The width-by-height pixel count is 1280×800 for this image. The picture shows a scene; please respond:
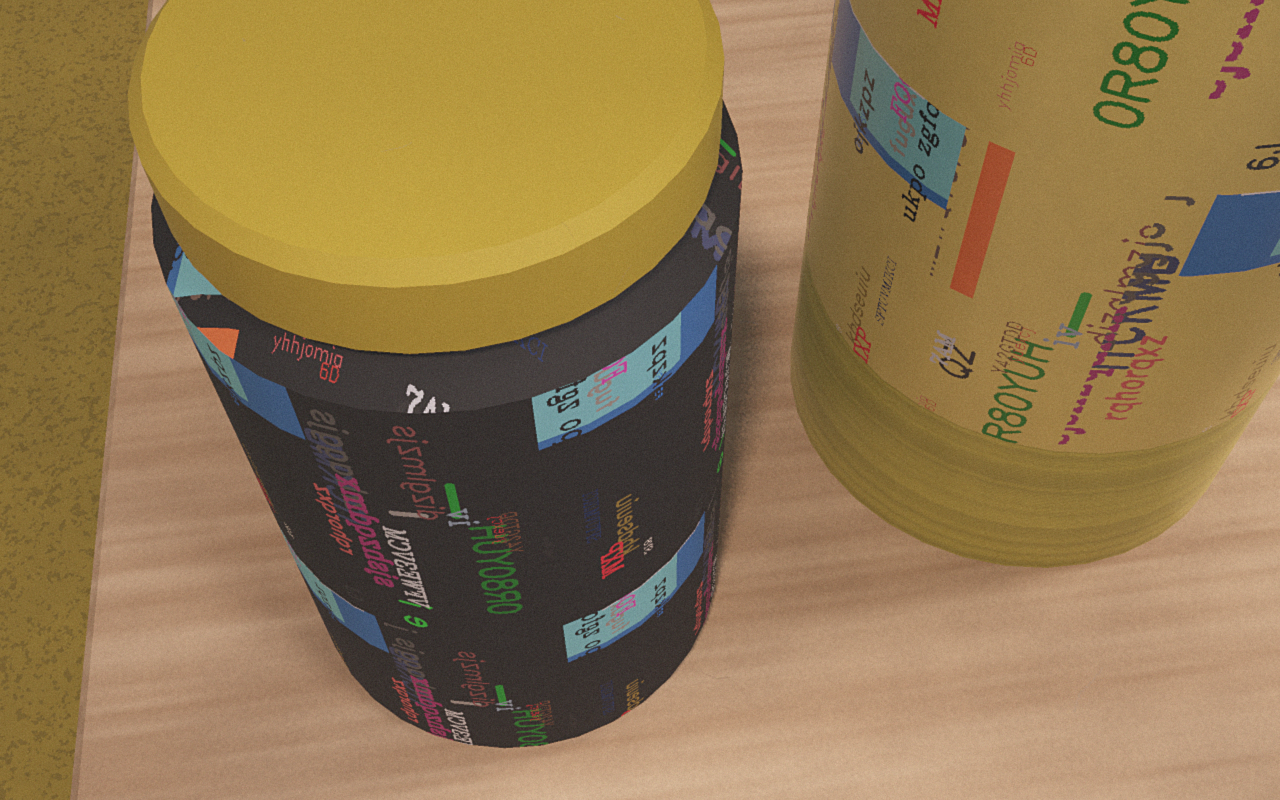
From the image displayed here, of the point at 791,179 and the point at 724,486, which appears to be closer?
the point at 724,486

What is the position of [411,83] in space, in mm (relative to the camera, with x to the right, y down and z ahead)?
(-25, -34, 151)

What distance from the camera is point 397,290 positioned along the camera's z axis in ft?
0.451

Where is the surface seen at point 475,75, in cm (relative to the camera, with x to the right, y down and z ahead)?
(-1.8, -3.5, 15.1)

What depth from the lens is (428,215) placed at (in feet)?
0.458

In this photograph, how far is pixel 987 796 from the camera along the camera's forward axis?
23.4 centimetres

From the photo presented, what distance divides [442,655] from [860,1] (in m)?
0.111

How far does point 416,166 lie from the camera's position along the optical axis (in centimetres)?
14.4

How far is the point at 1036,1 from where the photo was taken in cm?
16.1

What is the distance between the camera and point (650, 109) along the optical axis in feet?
0.485

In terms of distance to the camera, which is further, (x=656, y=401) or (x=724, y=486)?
(x=724, y=486)

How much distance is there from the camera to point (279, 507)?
7.49 inches

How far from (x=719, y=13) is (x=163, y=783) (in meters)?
0.220

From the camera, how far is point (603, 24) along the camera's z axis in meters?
0.156

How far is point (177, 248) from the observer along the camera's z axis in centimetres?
16.1

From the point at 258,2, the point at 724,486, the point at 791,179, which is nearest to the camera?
the point at 258,2

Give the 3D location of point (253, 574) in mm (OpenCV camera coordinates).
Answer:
(-72, 33, 259)

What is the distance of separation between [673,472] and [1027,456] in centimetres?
7.4

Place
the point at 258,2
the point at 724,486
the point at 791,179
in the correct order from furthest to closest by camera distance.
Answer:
1. the point at 791,179
2. the point at 724,486
3. the point at 258,2

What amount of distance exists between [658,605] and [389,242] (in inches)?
3.65

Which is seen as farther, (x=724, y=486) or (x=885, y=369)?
(x=724, y=486)

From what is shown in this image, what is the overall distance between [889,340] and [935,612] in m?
0.057

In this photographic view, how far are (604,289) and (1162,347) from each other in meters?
0.096
